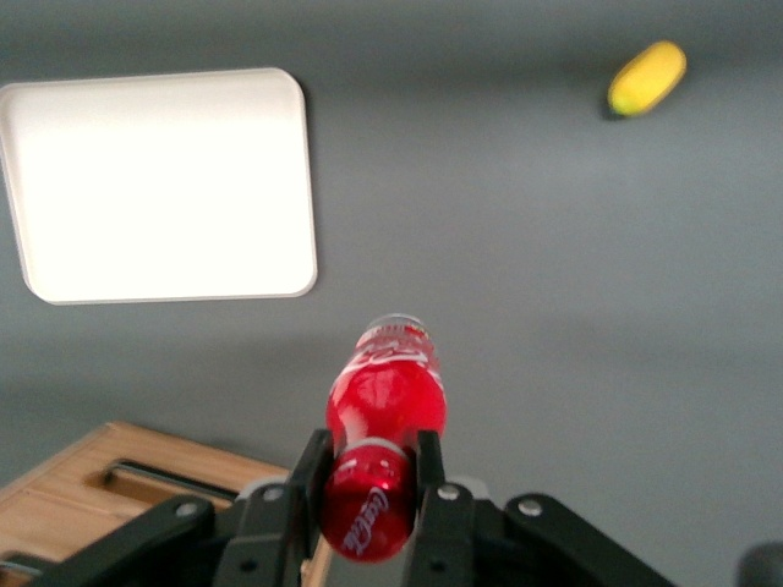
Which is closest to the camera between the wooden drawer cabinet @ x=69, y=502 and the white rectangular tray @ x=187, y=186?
the wooden drawer cabinet
